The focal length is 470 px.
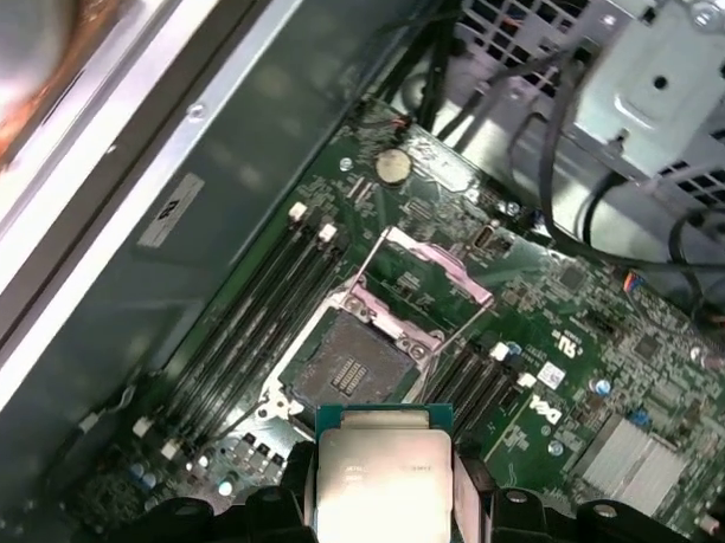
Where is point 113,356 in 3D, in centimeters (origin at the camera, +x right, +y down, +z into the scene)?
(-10.9, 3.7, 20.2)

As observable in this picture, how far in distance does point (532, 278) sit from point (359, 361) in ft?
0.37

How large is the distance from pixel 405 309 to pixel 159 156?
17.7 cm

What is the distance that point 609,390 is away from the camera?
0.27 metres

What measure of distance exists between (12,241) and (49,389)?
193mm

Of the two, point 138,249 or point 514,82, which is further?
point 514,82

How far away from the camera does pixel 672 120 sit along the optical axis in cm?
19.4

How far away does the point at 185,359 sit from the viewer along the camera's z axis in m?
0.27

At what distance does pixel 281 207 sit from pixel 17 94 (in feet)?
0.62

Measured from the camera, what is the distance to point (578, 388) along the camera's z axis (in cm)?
27.1

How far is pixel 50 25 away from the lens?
0.953ft

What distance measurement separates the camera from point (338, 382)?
27.0cm

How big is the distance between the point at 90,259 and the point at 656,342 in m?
0.29

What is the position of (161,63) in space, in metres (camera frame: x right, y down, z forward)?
(-0.130, -0.135, 0.302)

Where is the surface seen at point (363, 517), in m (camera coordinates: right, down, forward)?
(0.000, 0.078, 0.147)

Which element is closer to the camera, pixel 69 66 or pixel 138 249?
pixel 138 249

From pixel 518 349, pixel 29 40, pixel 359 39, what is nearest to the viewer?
pixel 359 39

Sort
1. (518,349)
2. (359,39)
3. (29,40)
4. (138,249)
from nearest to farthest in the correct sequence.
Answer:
1. (138,249)
2. (359,39)
3. (518,349)
4. (29,40)

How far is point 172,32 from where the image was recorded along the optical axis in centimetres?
30.2

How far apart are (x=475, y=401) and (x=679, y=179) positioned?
0.18 meters

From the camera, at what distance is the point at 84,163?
0.30m

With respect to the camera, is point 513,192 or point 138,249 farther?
point 513,192

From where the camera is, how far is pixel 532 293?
274mm
